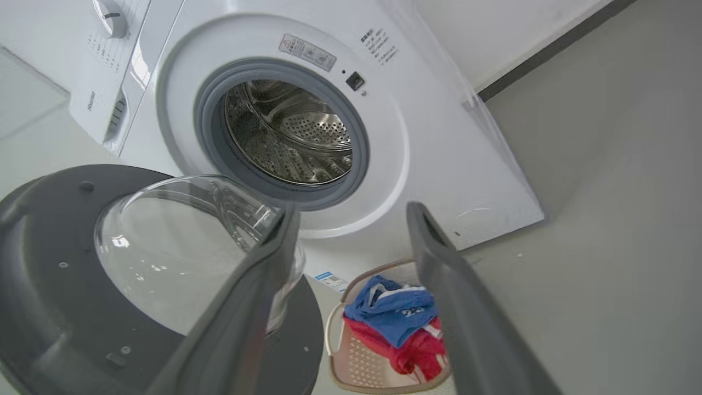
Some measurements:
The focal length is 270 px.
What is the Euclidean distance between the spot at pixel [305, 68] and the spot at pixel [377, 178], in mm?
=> 236 millimeters.
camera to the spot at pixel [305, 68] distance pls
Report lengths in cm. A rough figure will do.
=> 41 centimeters.
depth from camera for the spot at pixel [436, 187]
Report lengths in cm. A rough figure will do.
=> 51 centimeters.
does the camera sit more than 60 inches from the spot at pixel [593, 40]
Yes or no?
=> No.
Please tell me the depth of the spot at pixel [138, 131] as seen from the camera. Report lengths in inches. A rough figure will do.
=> 21 inches.
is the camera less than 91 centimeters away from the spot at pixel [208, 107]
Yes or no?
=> Yes.
